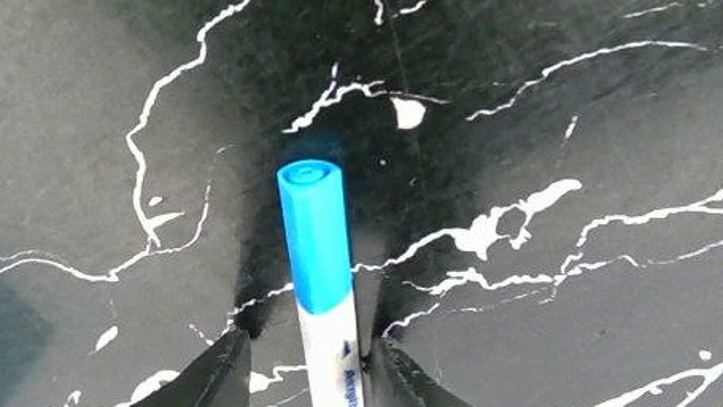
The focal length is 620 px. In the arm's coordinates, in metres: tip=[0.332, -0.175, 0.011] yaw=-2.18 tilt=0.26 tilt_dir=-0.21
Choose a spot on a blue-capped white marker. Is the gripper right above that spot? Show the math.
Blue-capped white marker: at (312, 199)
Spot straight below the gripper: (312, 350)
Error right in the picture ≈ 0.001 m
Error up in the picture ≈ 0.046 m
Picture right, in the arm's axes = (cos(yaw), sin(yaw)) = (cos(-2.18), sin(-2.18)) = (-0.572, -0.820)
Picture up, in the arm's axes = (-sin(yaw), cos(yaw)) = (0.820, -0.572)
Move = error right · picture right + error up · picture up = 0.001 · (-0.572, -0.820) + 0.046 · (0.820, -0.572) = (0.037, -0.027) m
New position = tip + move = (0.332, -0.175) + (0.037, -0.027) = (0.369, -0.202) m
Length of the move = √(0.037² + (-0.027)²) = 0.046 m
Lined up (within 0.02 m)? 0.046 ≥ 0.02, so no
